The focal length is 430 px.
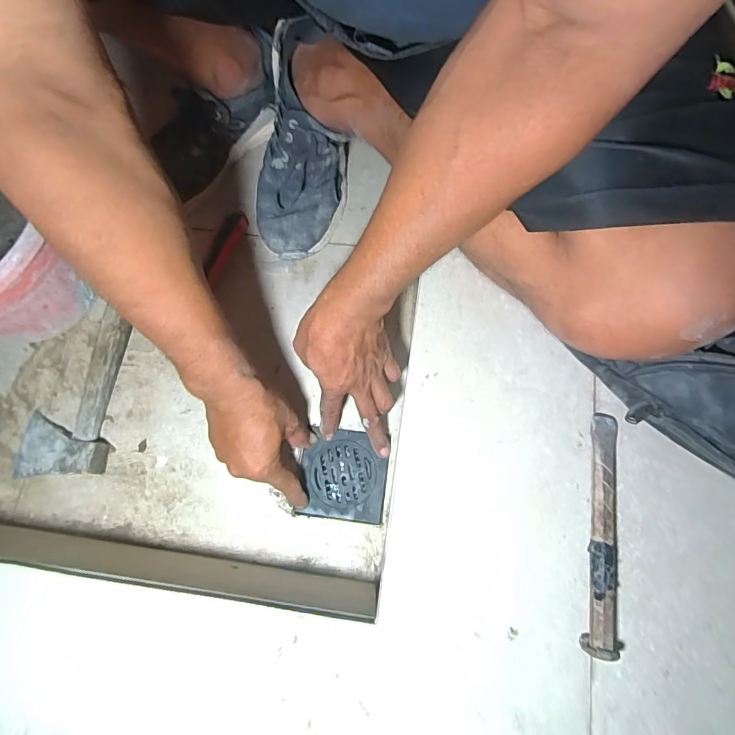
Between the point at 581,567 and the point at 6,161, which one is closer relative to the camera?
the point at 6,161

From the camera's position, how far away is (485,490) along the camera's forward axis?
0.377 m

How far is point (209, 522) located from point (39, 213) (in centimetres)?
35.2

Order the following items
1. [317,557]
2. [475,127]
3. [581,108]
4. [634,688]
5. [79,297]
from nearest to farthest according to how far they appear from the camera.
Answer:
[581,108]
[475,127]
[634,688]
[317,557]
[79,297]

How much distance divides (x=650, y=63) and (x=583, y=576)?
0.352 m

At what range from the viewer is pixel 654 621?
0.345 m

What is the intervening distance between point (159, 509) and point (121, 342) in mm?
209

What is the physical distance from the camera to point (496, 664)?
13.32 inches

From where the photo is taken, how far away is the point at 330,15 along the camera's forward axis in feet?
1.003

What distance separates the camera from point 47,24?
0.205m

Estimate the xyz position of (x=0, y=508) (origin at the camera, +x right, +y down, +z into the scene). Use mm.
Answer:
(-423, 162, 492)

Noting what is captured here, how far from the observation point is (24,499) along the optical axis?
1.629 feet

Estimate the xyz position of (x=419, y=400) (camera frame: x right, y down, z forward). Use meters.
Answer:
(0.048, 0.030, 0.391)

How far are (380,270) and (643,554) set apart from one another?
32.1 cm

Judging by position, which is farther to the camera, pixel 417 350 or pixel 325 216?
pixel 325 216

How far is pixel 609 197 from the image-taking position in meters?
0.274

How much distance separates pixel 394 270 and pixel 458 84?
125 mm

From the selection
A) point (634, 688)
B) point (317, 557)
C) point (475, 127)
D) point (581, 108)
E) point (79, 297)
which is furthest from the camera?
point (79, 297)

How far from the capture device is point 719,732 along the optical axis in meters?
0.330

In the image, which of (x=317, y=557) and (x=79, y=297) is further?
(x=79, y=297)

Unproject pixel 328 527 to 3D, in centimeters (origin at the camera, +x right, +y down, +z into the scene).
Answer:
(-4.4, 18.0, 48.1)

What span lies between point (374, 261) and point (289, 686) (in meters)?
0.339

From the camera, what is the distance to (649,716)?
1.084 feet
